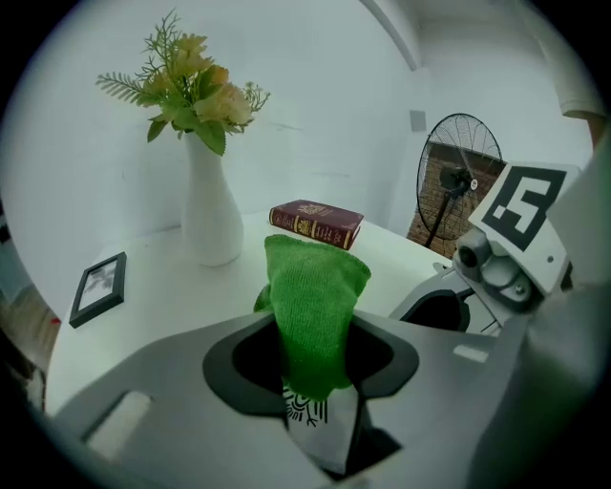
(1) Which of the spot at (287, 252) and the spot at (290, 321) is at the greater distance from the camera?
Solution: The spot at (287, 252), it's more distant.
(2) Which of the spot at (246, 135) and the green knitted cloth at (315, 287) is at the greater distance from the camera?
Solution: The spot at (246, 135), it's more distant.
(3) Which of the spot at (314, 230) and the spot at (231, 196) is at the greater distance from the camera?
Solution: The spot at (314, 230), it's more distant.
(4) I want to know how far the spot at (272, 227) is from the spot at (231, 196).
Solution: Approximately 17.1 cm.
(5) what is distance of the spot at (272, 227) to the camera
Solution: Its depth is about 37.3 cm.
